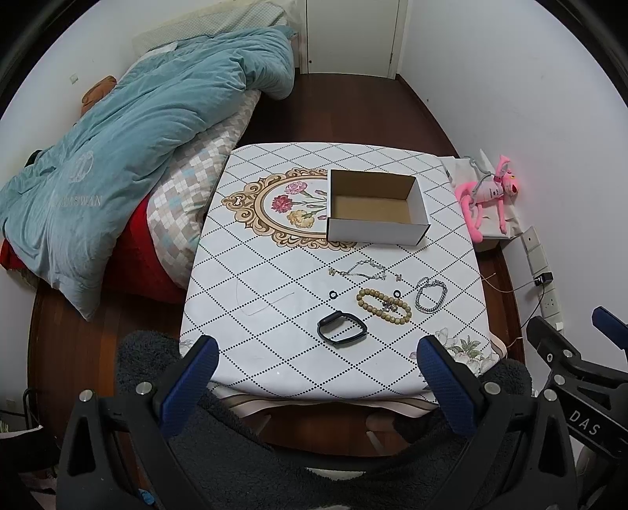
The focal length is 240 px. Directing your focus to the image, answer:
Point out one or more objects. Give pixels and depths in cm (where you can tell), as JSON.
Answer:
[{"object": "empty white cardboard box", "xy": [375, 208], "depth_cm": 47.4}, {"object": "black band", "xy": [341, 328]}, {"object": "thin silver necklace", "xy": [363, 271]}, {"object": "wooden bead bracelet", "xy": [382, 306]}, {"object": "silver chain bracelet", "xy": [430, 295]}, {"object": "teal duvet", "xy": [129, 157], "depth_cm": 35.7}]

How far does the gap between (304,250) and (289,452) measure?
371mm

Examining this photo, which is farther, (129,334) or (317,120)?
(317,120)

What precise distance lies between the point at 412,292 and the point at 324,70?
92.75 inches

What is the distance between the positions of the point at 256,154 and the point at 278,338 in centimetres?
45.0

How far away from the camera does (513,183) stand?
2.157 ft

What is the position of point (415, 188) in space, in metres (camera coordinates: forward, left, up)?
(0.435, -0.197, 0.156)

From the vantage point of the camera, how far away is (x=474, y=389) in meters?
0.063

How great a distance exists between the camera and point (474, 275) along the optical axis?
0.410 meters

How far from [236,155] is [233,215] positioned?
205 mm

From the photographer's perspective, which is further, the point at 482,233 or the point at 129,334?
the point at 482,233

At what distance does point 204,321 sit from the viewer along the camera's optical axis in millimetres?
376

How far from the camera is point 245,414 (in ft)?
1.161

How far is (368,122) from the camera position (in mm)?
1346

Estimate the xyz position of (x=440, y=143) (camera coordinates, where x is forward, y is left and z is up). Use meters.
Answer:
(1.289, -0.818, 0.818)

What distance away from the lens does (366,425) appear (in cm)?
64.6

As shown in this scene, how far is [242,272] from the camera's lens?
41.6 centimetres
